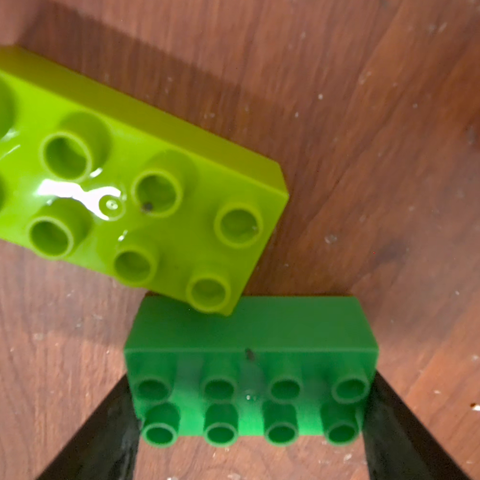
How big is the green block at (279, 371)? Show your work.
True size ≈ 6.4 cm
Edges: (127, 371), (375, 371)
Size in the image = 375 - 127 = 248 px
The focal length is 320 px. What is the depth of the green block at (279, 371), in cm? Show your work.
Distance from the camera = focal length · true size / size in the image = 320 · 6.4 / 248 = 8.3 cm
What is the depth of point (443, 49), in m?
0.073
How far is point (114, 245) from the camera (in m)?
0.069
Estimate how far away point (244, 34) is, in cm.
7.0
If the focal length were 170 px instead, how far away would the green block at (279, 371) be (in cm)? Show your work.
Distance from the camera = focal length · true size / size in the image = 170 · 6.4 / 248 = 4.4 cm
